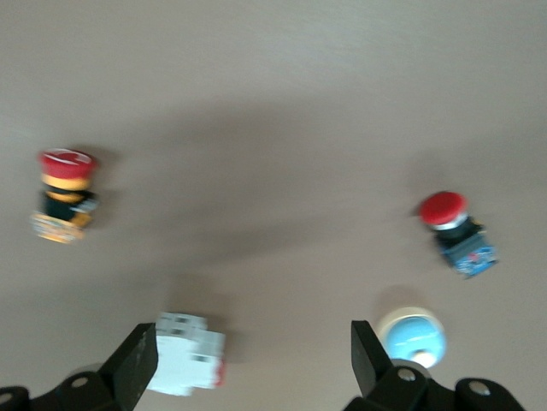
Moving straight along its axis, the tool tip reaches the level of the translucent blue dome-shaped bell after 0.154 m.
Moving straight along its axis, the tool tip reaches the level of the red-capped emergency stop button @ (445,207) after 0.127 m.
To be aimed dead at the red-capped emergency stop button @ (445,207), I should move in my camera view up.
The planar move that aligns the end effector with the translucent blue dome-shaped bell is 0.148 m right and 0.086 m down.
Centering the tool tip on the red-capped emergency stop button @ (445,207) calls for a sideways translation of 0.160 m right.
